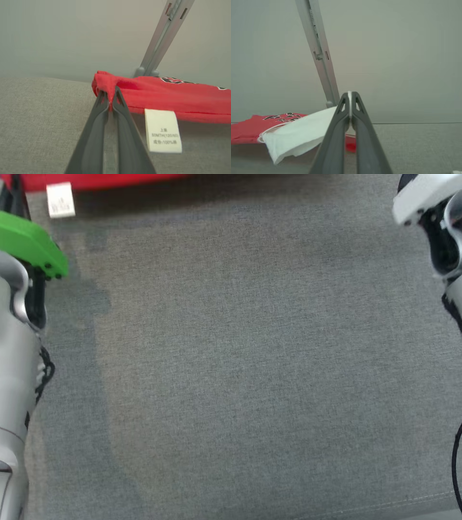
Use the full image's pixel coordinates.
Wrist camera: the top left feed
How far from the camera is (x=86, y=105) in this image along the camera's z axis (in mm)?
219

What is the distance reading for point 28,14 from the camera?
1.243ft

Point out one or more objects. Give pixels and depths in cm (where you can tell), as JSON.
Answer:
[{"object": "garment", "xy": [193, 99]}, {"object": "slanted metal post", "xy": [164, 36], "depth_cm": 45.0}, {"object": "label", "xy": [163, 130]}]

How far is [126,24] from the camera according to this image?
41.7 cm

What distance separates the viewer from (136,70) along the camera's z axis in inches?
22.27

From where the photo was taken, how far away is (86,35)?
440 mm

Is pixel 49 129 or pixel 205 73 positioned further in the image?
pixel 205 73

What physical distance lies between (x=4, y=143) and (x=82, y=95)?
13.6cm

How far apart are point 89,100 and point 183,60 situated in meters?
0.468

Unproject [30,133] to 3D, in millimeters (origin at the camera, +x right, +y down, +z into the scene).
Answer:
(-123, 67, 161)

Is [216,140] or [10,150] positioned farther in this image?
[216,140]

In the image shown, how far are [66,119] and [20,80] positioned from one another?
5.60 inches

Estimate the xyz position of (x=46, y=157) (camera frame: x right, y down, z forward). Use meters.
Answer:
(-0.089, 0.091, 0.146)

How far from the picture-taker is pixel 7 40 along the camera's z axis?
0.440 m

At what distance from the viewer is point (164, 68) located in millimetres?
548

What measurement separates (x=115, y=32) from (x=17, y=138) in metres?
0.420

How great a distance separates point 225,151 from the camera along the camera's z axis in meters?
0.214

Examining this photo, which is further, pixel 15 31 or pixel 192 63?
pixel 192 63
